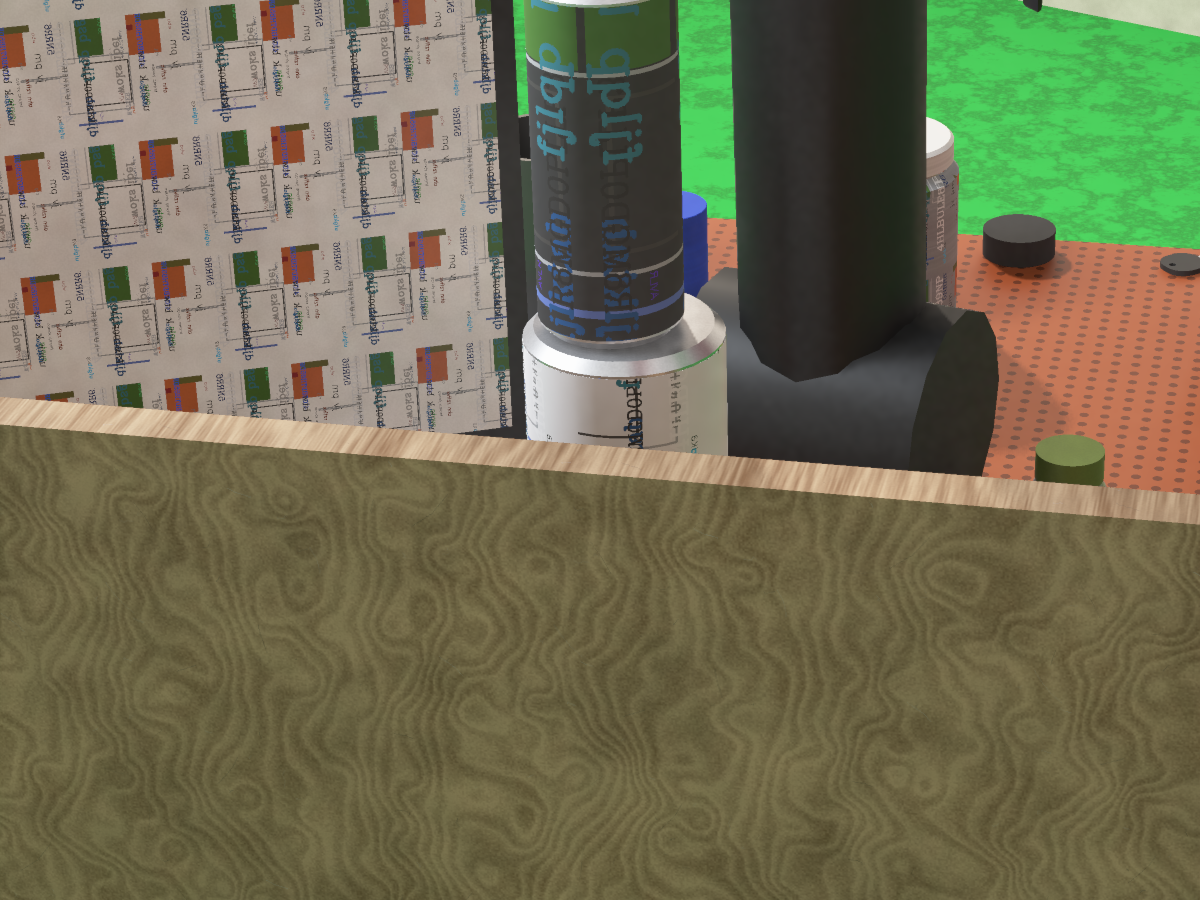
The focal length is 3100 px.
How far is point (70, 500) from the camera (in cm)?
107.0
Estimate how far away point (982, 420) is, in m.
1.37
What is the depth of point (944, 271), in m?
1.68
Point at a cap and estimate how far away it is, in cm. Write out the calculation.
Position in the image: (1019, 240)
Edges: (983, 241), (1055, 241)
Size in the image = 1055 - 983 = 72 px
Physical size ≈ 4.1 cm
Distance = focal length · physical size / size in the image = 3100 · 4.1 / 72 = 176.5 cm
